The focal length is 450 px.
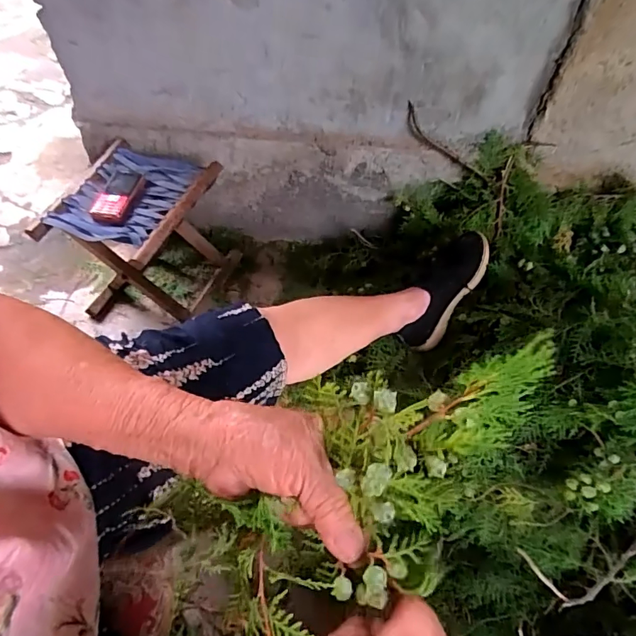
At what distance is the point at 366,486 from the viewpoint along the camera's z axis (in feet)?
0.721

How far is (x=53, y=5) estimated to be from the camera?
0.716 m

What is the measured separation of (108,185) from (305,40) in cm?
41.5

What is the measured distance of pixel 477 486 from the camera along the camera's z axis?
62.1 centimetres

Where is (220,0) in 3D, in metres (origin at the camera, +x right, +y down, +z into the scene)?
(-0.152, -0.497, 0.703)

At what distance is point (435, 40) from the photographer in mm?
731

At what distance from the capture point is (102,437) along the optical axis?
0.919 feet

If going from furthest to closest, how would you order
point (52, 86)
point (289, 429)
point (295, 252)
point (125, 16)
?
point (52, 86), point (295, 252), point (125, 16), point (289, 429)

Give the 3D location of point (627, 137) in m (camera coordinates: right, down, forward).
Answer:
(0.559, -0.325, 0.811)

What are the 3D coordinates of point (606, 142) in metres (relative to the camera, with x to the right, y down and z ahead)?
(0.526, -0.320, 0.819)

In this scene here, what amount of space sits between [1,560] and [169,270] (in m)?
0.815

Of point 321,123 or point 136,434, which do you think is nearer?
point 136,434

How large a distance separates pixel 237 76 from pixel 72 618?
2.613 ft

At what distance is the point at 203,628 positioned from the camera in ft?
2.017

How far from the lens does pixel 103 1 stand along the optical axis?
27.75 inches

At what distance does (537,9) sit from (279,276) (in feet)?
2.068

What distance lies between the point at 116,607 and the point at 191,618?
29.6 centimetres

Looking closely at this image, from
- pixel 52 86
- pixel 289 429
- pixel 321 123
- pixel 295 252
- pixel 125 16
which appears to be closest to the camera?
pixel 289 429

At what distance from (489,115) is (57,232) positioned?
95.2 centimetres

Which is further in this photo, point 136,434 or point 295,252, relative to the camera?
point 295,252

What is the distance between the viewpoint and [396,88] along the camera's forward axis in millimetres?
791

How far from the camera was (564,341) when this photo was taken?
0.644 m
